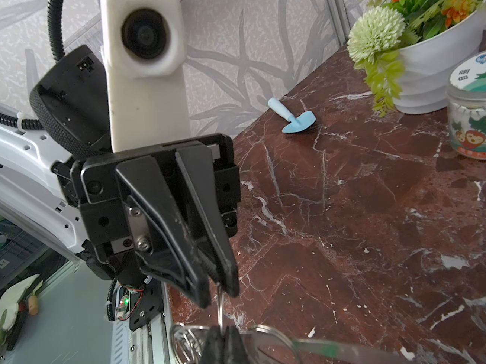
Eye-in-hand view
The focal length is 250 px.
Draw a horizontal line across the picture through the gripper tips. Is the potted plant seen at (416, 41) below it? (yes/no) No.
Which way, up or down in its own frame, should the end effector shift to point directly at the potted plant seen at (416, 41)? Up.
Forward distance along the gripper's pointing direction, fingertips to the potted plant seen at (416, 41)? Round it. 0.30 metres.
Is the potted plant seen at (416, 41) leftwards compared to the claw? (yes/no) No.
